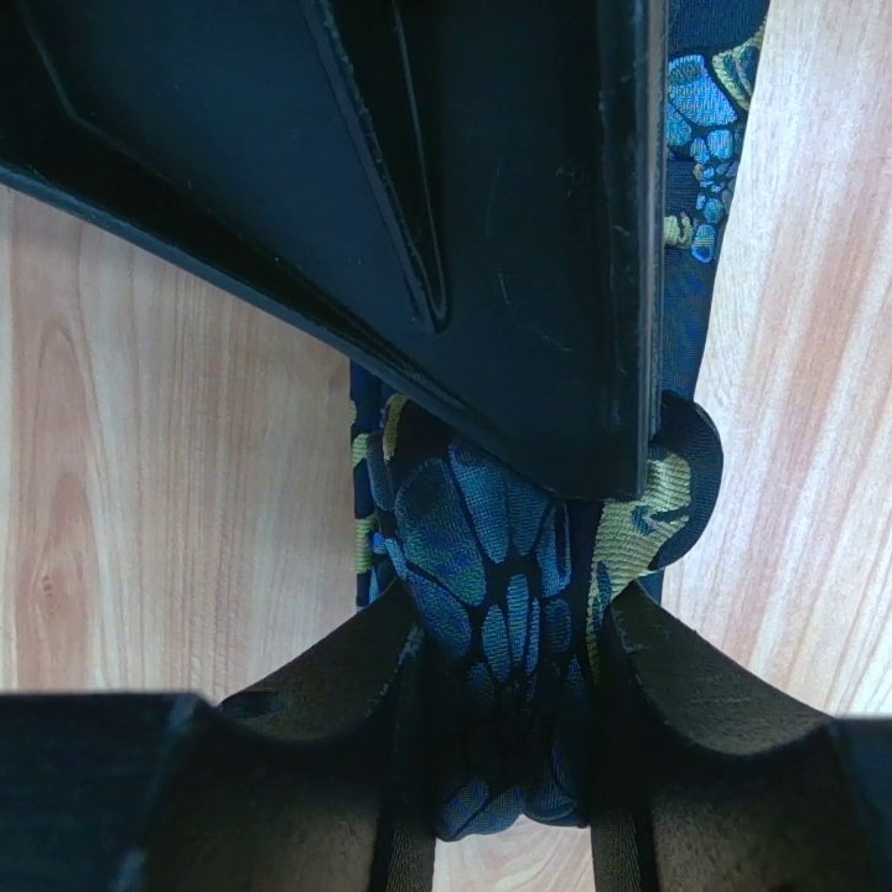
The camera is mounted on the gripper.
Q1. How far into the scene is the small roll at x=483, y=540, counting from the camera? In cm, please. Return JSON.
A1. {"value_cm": 10.2}

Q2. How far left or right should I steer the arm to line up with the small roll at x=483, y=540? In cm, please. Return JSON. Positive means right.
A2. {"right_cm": -0.4}

